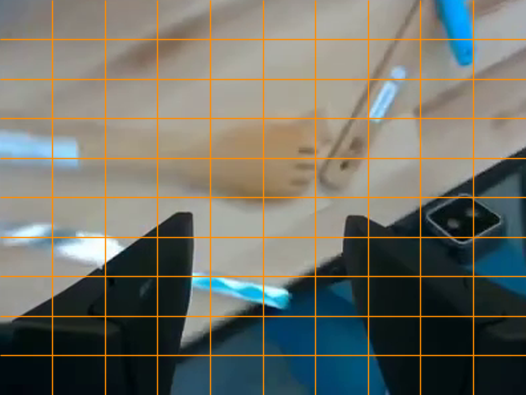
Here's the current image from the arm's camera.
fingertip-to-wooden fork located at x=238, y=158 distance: 188 millimetres
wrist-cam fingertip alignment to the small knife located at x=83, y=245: left by 109 millimetres, then down by 99 millimetres
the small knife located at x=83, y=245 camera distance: 292 millimetres
